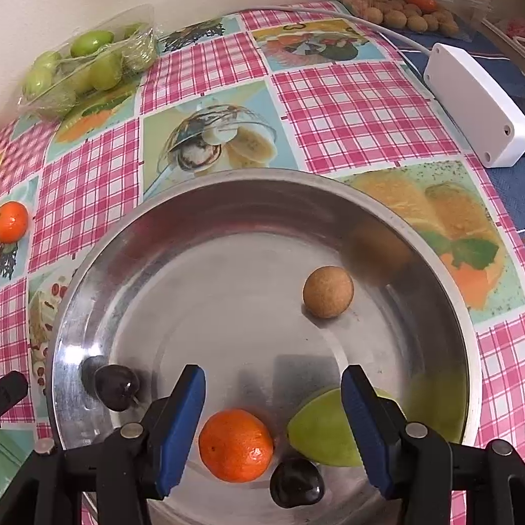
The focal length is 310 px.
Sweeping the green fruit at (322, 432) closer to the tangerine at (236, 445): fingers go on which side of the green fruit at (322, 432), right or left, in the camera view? Right
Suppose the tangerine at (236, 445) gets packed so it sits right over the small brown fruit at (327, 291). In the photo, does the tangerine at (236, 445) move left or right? Right
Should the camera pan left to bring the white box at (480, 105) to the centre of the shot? No
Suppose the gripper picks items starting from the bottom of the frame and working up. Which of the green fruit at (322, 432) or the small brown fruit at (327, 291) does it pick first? The green fruit
